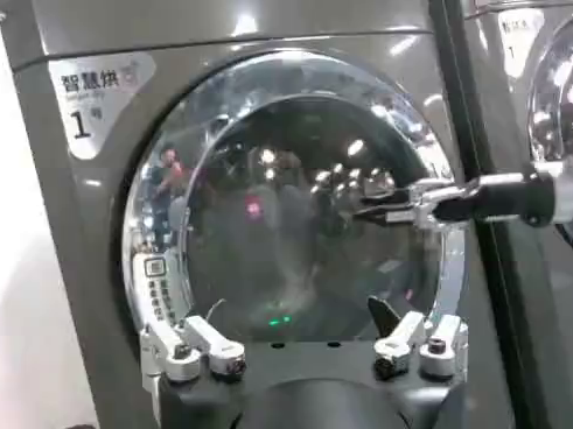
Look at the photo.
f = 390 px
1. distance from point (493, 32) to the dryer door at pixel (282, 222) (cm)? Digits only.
55.3
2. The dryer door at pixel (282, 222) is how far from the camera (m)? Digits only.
0.570
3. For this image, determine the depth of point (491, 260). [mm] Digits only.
752
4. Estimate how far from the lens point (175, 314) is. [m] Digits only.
0.460
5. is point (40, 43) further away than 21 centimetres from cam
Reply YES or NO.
YES
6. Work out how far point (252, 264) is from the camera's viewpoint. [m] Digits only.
0.553
